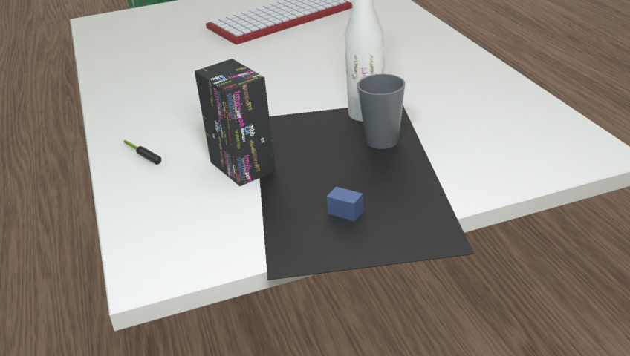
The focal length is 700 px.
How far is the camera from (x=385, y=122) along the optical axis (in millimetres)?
1010

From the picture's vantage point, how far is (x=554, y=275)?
168.7 centimetres

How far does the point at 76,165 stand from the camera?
229.0cm

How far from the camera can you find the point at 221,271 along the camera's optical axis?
0.832m

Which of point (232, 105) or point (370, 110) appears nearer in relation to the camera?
point (232, 105)

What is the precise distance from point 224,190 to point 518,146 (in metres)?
0.433

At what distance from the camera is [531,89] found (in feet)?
3.841

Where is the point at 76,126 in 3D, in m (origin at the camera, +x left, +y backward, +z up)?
(0.862, -2.520, 0.187)

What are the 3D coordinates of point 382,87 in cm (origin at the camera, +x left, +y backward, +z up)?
(-10.1, -104.5, 13.5)

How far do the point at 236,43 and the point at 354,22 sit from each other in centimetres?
44.5

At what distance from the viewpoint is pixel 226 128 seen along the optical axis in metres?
0.940

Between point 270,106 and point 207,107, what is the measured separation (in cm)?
22.9

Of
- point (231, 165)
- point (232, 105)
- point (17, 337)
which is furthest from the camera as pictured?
point (17, 337)

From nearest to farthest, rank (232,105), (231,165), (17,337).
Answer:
(232,105) < (231,165) < (17,337)

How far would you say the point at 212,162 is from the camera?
3.401 feet

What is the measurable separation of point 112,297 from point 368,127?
0.438m

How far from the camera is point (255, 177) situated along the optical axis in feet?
3.252

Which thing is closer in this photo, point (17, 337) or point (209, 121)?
point (209, 121)

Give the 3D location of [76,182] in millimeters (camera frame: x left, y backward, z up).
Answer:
(753, -2197, -15)

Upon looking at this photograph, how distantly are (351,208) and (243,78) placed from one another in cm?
22.7

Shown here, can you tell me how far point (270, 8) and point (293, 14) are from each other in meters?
0.069

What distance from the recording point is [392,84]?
40.78 inches

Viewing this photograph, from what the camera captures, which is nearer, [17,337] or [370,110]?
[370,110]
